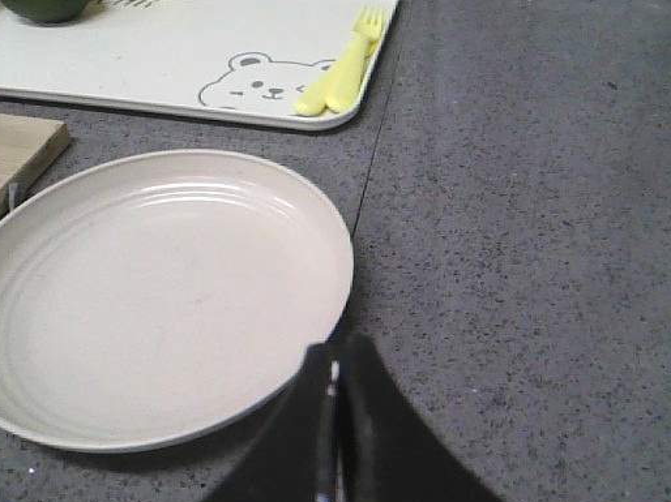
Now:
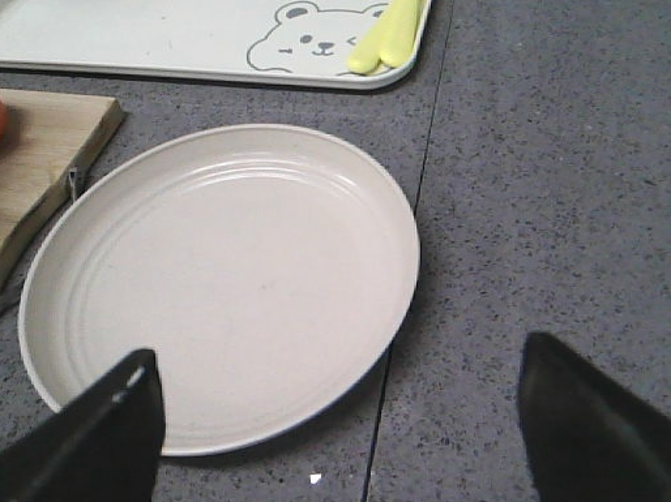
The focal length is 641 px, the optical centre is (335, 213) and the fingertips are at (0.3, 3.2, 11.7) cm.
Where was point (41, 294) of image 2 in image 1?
out of view
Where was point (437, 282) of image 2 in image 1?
[369, 303]
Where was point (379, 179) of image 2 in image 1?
[318, 204]
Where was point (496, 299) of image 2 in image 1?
[424, 319]
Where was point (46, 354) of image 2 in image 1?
out of view
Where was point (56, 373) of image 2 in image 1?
out of view
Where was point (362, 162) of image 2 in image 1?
[303, 188]
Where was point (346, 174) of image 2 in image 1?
[287, 199]
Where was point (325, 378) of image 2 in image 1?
[252, 386]
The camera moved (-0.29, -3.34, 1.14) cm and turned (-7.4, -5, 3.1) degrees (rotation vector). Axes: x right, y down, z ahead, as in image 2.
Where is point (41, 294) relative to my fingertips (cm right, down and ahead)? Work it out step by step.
Same point in image 1: out of view, so can't triangulate
Depth by eye ~ 32.5 cm
Right of the camera = (x - centre x) * depth / focal length = (41 - 335) * 32.5 / 641 = -14.9 cm
Down from the camera = (y - centre y) * depth / focal length = (294 - 213) * 32.5 / 641 = 4.1 cm
Offset = (right, down, depth) - fingertips = (-14.9, 4.1, 32.5) - (0.3, 3.2, 11.7) = (-15.2, 0.9, 20.8) cm
Would the fingertips close on that exact spot? no
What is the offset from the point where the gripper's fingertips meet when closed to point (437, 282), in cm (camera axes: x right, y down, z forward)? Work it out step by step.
Same point in image 1: (369, 303)
Lens distortion: small
Corrected for the turn = (369, 303) rotated by (7.4, 5, -3.1) degrees = (428, 217)
Parallax in y = 217 - 282 = -65 px
Pixels from centre = 217 - 213 = 4 px
Depth = (focal length * move down - pixels from centre * move ahead) / parallax = (641 * (-3.34) - 4 * 1.14) / (-65) = (-2140.94 - 4.56) / (-65) = -2145.5 / (-65) = 33.0 cm
Right of the camera = (x - centre x) * depth / focal length = (437 - 335) * 33.0 / 641 = 5.3 cm
Down from the camera = (y - centre y) * depth / focal length = (282 - 213) * 33.0 / 641 = 3.6 cm
Offset = (right, down, depth) - fingertips = (5.3, 3.6, 33.0) - (0.3, 3.2, 11.7) = (5.0, 0.4, 21.3) cm
Would the fingertips close on that exact spot? no
